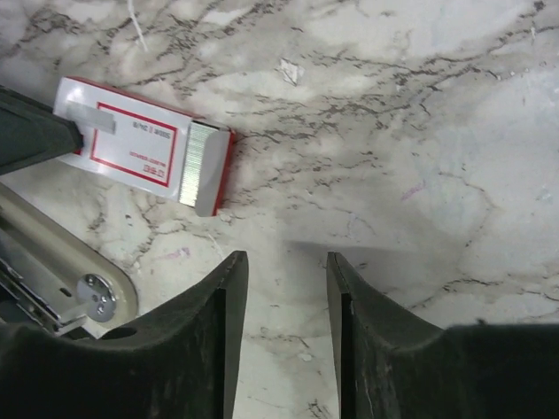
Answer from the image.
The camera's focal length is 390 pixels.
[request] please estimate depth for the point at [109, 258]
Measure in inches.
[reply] ~8.6 inches
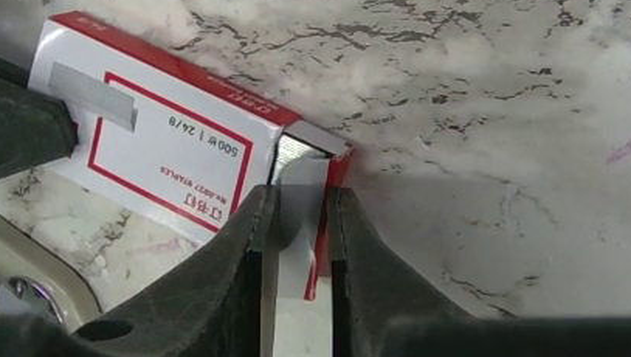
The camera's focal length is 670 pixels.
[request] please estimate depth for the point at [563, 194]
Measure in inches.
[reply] ~5.3 inches
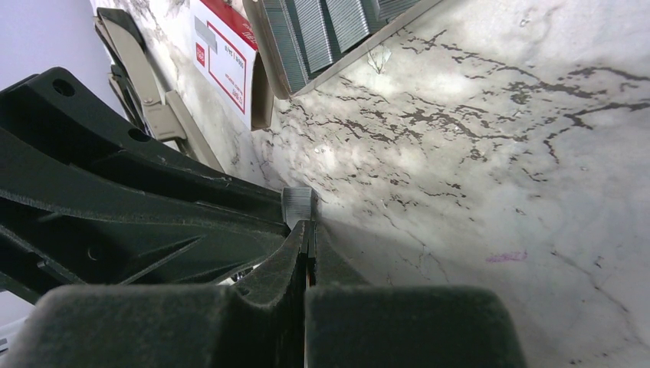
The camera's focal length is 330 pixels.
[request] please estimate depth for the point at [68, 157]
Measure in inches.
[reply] ~5.5 inches
